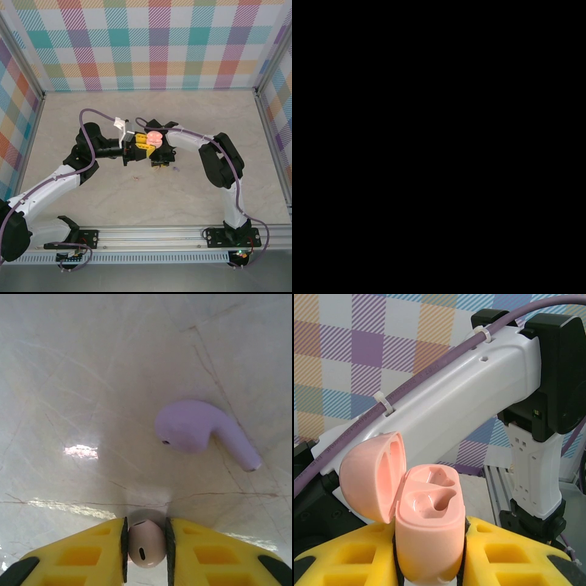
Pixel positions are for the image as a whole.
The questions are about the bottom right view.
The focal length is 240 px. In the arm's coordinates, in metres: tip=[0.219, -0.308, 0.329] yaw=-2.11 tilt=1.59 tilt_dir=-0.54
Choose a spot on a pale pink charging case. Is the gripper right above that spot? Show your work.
Pale pink charging case: pixel (428, 538)
Going straight down, the gripper lands at: (430, 531)
Error right in the image: about -0.004 m
Error up in the image: about -0.025 m
Image right, in the arm's axes = (cos(yaw), sin(yaw)) = (cos(-2.11), sin(-2.11)) = (-0.513, -0.858)
Image up, in the arm's axes = (-sin(yaw), cos(yaw)) = (0.858, -0.513)
Move = error right * image right + error up * image up = -0.004 * (-0.513, -0.858) + (-0.025) * (0.858, -0.513) = (-0.019, 0.016) m
Target = tip + move = (0.219, -0.308) + (-0.019, 0.016) = (0.200, -0.292) m
Length of the move = sqrt((-0.019)^2 + 0.016^2) = 0.025 m
Lined up (within 0.02 m)? 0.025 >= 0.02, so no
